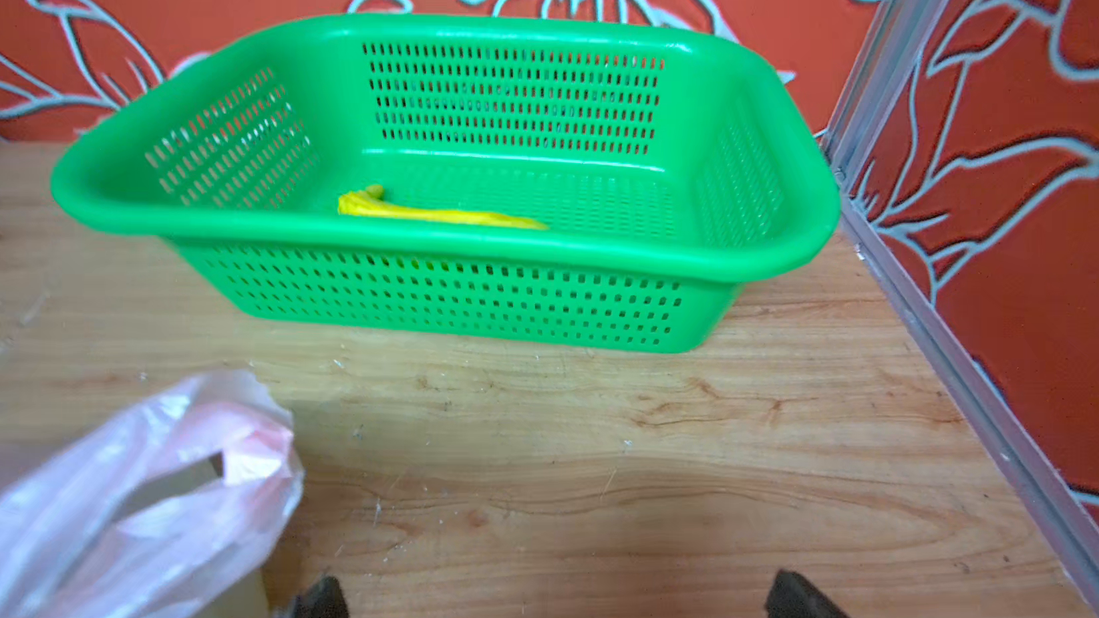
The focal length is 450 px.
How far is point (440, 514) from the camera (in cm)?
20.8
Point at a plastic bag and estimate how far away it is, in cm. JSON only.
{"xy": [69, 578], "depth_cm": 8.6}
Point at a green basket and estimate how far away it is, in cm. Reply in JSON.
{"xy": [631, 135], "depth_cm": 38.2}
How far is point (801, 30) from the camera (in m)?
0.398
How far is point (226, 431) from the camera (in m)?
0.094
